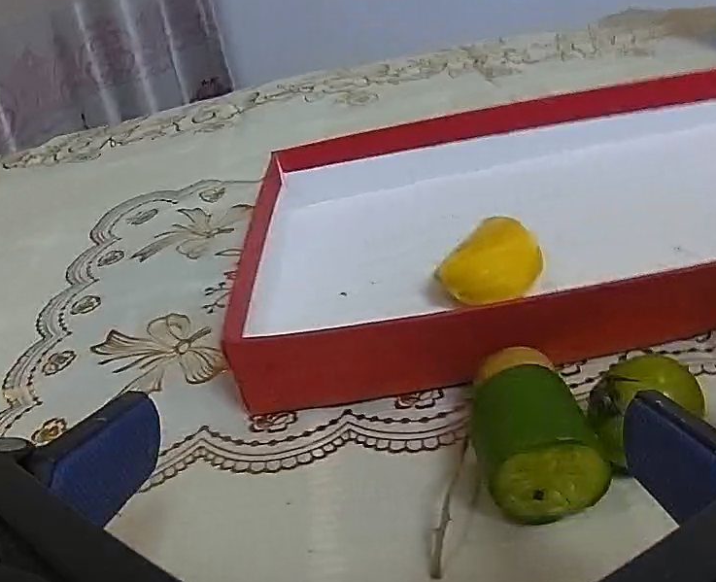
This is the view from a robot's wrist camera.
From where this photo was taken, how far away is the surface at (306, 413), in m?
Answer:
0.257 metres.
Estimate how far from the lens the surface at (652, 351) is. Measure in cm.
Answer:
I'd estimate 24.2 centimetres.
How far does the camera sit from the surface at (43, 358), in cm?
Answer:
32.2 centimetres from the camera.
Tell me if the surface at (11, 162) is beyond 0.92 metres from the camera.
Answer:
no
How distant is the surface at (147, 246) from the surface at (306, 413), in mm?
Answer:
About 196 millimetres, straight-line.
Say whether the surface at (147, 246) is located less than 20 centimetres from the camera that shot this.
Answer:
no
